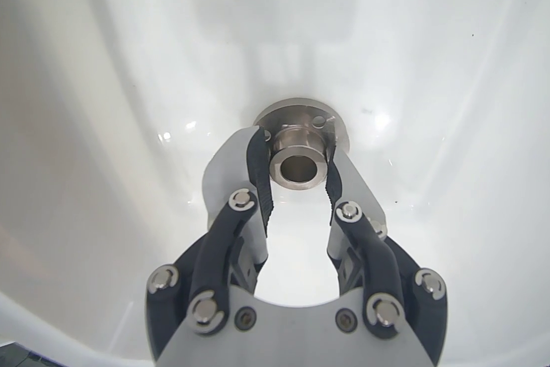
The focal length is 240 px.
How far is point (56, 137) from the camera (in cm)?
11.6
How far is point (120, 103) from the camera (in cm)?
12.1
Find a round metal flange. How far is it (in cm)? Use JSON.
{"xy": [302, 131], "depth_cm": 12.5}
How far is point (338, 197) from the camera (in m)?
0.101
